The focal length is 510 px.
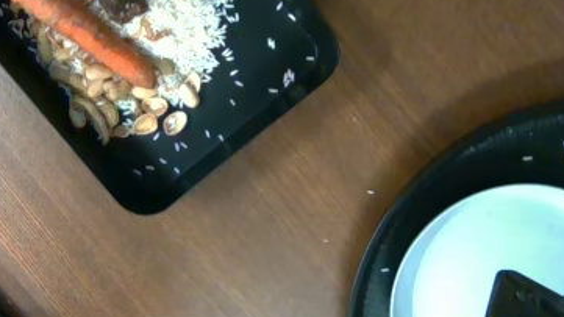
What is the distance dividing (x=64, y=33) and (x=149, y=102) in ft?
0.247

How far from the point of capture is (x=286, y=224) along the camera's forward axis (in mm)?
394

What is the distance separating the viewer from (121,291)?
0.398m

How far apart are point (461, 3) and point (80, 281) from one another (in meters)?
0.357

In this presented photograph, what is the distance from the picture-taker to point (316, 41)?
1.197 ft

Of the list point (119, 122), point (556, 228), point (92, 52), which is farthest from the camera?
point (556, 228)

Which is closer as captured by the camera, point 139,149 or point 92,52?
point 92,52

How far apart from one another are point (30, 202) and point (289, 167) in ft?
0.661

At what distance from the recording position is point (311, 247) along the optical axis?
0.398m

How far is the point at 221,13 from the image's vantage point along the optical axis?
0.360 meters

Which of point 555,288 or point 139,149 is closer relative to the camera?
point 139,149

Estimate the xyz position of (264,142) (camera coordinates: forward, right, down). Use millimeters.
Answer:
(382, -14, -12)

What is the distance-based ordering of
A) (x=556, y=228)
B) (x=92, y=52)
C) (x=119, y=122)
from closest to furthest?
(x=92, y=52)
(x=119, y=122)
(x=556, y=228)

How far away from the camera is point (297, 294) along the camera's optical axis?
404mm

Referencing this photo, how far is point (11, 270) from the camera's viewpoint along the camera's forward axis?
0.391 meters

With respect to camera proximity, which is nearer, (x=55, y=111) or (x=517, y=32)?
(x=55, y=111)

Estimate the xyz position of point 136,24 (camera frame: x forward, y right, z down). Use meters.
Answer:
(0.347, -0.103, -0.095)

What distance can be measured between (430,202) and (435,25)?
13.0 centimetres

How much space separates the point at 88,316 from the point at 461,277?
29.1 cm

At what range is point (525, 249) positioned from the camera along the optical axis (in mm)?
399

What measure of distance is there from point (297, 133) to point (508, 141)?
154mm

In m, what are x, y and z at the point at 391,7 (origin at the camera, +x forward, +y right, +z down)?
(0.368, 0.079, -0.111)

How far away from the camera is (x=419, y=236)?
37.9cm
